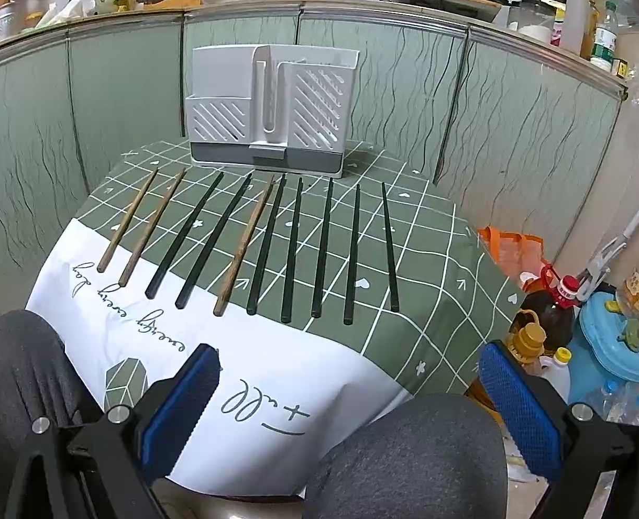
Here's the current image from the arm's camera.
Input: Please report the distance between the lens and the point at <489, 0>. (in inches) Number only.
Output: 24.9
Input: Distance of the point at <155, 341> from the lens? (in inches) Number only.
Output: 8.5
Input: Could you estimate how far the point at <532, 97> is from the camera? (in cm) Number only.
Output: 57.1
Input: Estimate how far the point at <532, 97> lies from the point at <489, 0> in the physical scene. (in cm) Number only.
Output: 40.4
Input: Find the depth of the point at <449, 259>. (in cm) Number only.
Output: 32.1
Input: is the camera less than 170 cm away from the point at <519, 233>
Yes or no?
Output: yes
